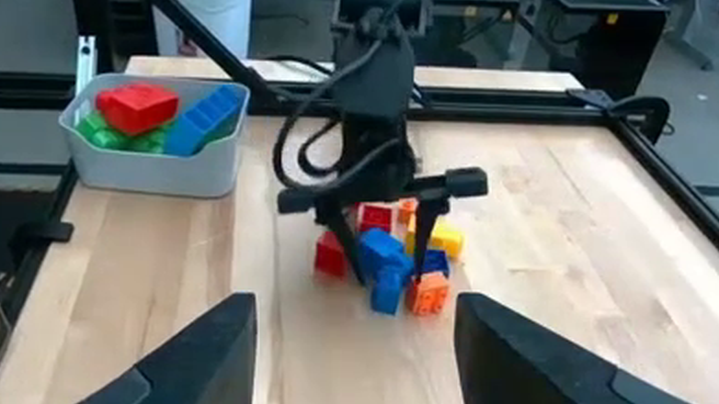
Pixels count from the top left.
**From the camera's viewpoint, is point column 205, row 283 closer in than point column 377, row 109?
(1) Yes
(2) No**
(2) No

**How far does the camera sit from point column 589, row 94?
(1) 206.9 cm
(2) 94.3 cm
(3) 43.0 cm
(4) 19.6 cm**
(2) 94.3 cm

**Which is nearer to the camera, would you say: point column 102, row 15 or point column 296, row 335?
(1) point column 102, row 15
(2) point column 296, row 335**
(2) point column 296, row 335

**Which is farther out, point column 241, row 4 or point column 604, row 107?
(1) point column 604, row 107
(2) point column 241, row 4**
(2) point column 241, row 4

